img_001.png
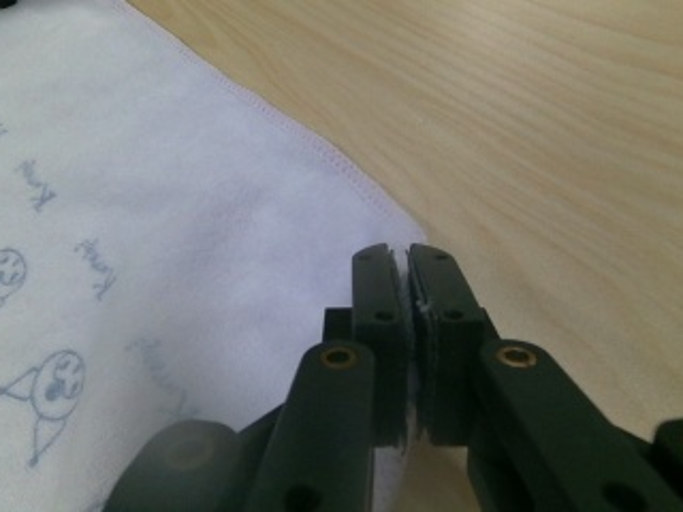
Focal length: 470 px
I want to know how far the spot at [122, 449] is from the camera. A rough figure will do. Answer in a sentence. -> The camera depth at the spot at [122, 449] is 12 cm.
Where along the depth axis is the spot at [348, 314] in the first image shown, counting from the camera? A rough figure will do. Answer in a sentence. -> Seen from the camera, the spot at [348, 314] in the first image shown lies at a depth of 9 cm.
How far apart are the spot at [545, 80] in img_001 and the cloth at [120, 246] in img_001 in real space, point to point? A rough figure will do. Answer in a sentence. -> A string stretched from the spot at [545, 80] in img_001 to the cloth at [120, 246] in img_001 would measure 16 cm.
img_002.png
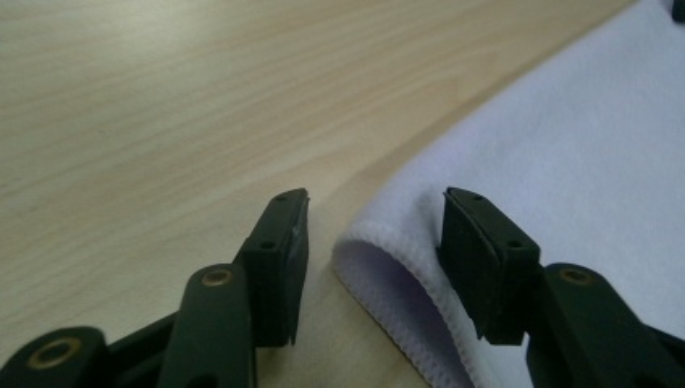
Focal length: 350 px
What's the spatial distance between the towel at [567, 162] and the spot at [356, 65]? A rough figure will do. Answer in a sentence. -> Measured in 3D, the distance from the towel at [567, 162] to the spot at [356, 65] is 11 cm.
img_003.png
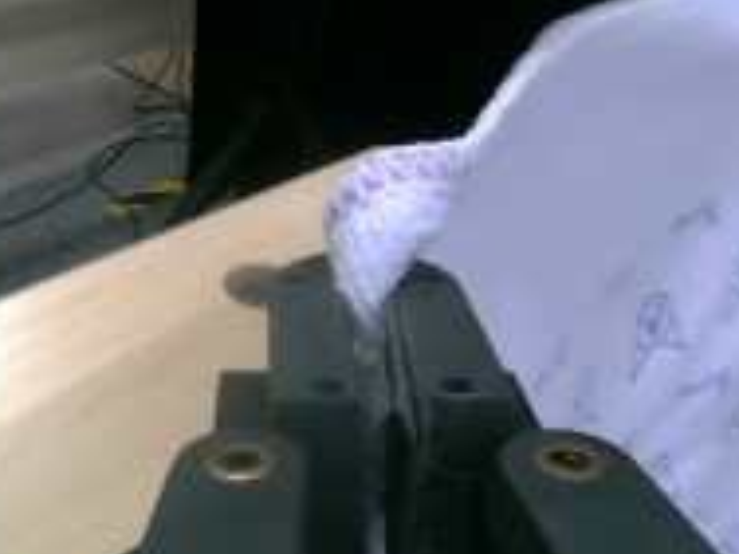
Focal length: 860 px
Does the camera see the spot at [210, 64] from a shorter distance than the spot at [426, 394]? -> no
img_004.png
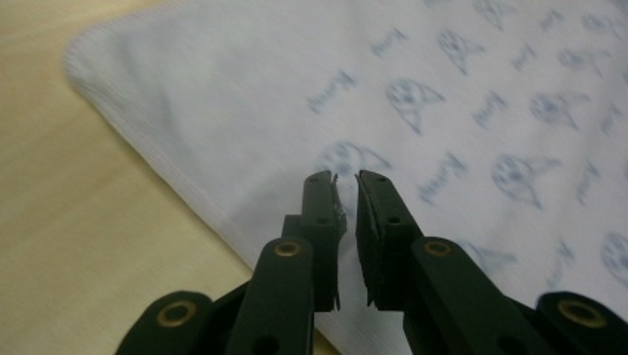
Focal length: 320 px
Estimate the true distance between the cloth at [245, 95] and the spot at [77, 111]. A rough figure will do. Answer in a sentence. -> The cloth at [245, 95] and the spot at [77, 111] sit about 7 cm from each other.
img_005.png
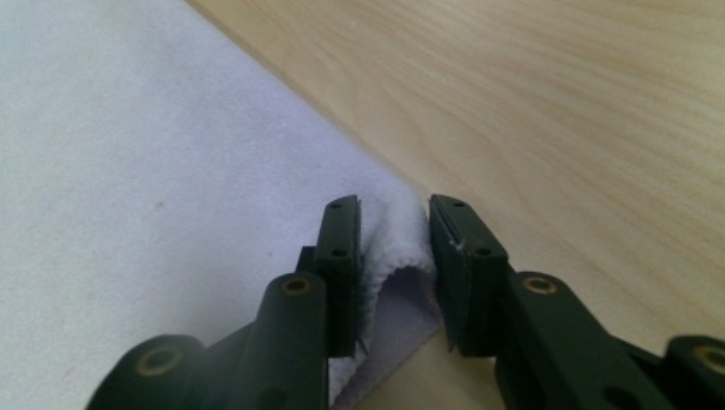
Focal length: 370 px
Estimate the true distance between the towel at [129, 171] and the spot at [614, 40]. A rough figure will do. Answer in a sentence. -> distance from the towel at [129, 171] to the spot at [614, 40] is roughly 22 cm
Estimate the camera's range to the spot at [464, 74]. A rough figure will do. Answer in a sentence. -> Relative to the camera, the spot at [464, 74] sits at a depth of 16 cm.
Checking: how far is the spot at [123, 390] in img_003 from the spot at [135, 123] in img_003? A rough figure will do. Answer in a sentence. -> Between the spot at [123, 390] in img_003 and the spot at [135, 123] in img_003, the distance is 173 cm.
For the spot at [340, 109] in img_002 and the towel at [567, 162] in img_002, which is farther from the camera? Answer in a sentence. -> Out of the spot at [340, 109] in img_002 and the towel at [567, 162] in img_002, the one further from the camera is the towel at [567, 162] in img_002.
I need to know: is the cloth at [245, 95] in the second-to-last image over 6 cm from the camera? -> yes
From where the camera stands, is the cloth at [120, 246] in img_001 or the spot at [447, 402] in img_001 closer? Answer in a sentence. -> Between the spot at [447, 402] in img_001 and the cloth at [120, 246] in img_001, the nearer to the camera turns out to be the spot at [447, 402] in img_001.
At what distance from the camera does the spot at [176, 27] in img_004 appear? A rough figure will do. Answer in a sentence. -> The spot at [176, 27] in img_004 appears at a camera distance of 13 cm.
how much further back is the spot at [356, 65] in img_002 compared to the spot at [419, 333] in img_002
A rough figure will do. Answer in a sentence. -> Compared with the spot at [419, 333] in img_002, the spot at [356, 65] in img_002 is farther from the lens by 6 cm.
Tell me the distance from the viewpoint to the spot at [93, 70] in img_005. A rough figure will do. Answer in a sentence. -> From the lens, the spot at [93, 70] in img_005 is about 19 cm away.
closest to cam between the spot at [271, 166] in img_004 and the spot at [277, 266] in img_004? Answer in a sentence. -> Of the two, the spot at [271, 166] in img_004 and the spot at [277, 266] in img_004, the one nearest the camera is the spot at [277, 266] in img_004.
